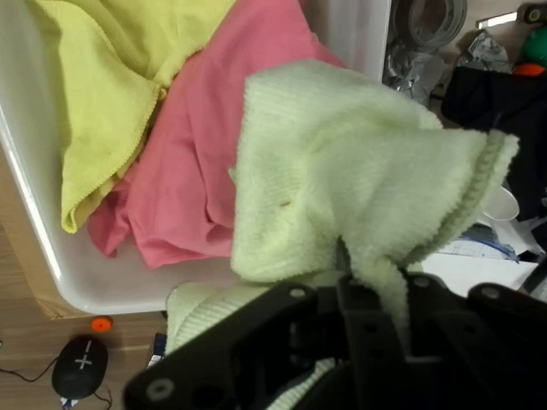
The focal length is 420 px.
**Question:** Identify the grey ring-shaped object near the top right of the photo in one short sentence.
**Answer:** It is a roll of tape.

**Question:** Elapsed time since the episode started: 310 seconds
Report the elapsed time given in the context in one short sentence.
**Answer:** The elapsed time is 310 seconds.

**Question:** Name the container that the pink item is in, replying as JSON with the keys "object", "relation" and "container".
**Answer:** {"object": "pink cloth", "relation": "in", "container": "white bin"}

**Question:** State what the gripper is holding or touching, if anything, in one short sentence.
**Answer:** The gripper is holding a pale green cloth.

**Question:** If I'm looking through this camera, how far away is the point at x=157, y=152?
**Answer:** Approximately 33.2 centimeters.

